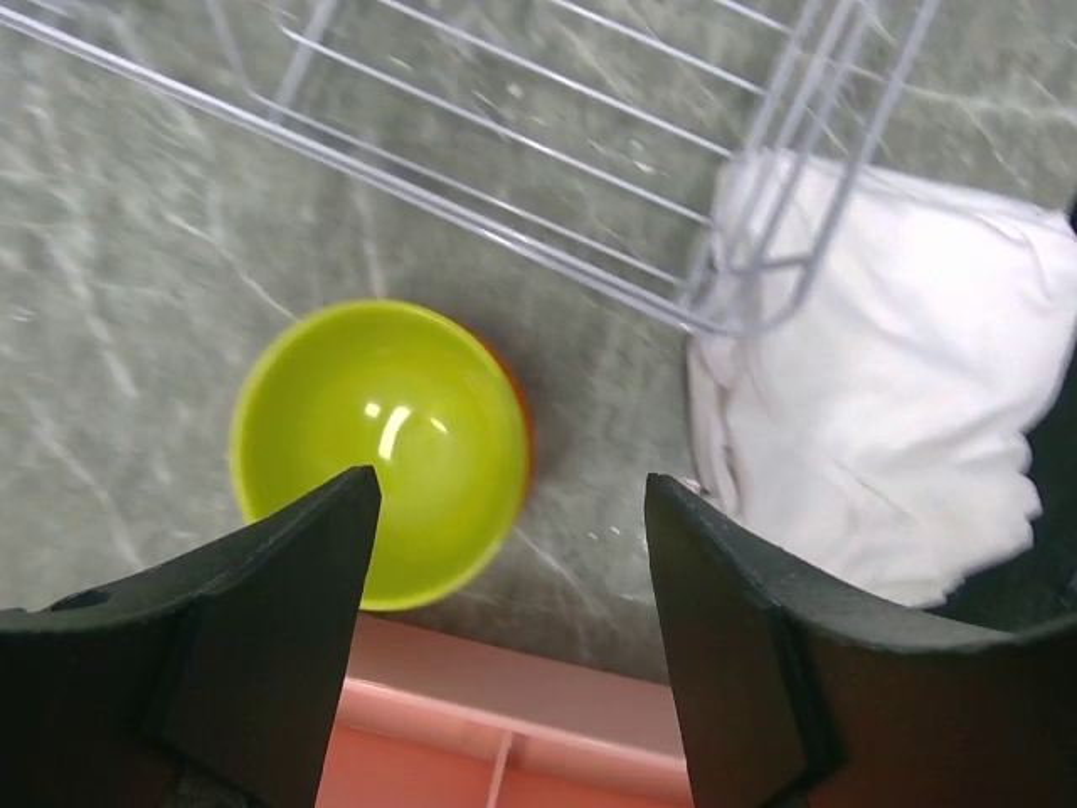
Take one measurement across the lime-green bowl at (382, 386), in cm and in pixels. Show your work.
Actual span ≈ 11.1 cm
Edges: (265, 354), (504, 537)
Span in the image = sqrt((504 - 265)^2 + (537 - 354)^2) = 301 px
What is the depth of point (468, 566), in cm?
23.2
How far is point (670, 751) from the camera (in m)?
0.23
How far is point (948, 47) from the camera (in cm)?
29.8
